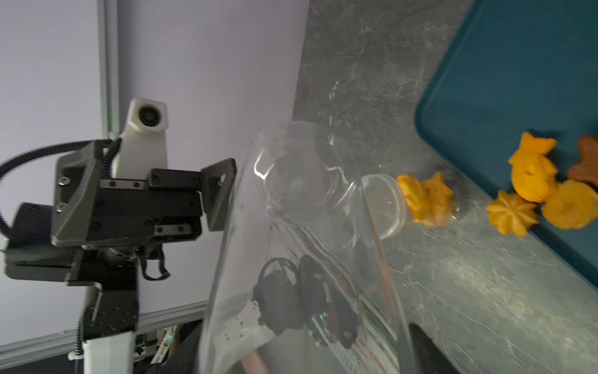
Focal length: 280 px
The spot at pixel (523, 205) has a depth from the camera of 26.3 centimeters.
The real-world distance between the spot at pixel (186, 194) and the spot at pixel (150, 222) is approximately 4.1 centimeters.
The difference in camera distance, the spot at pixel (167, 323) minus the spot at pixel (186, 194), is 46.3 centimeters.
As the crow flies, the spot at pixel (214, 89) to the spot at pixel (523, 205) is 57.1 centimeters.
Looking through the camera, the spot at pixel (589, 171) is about 22.2 centimeters away.
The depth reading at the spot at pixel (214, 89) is 61.2 centimeters.
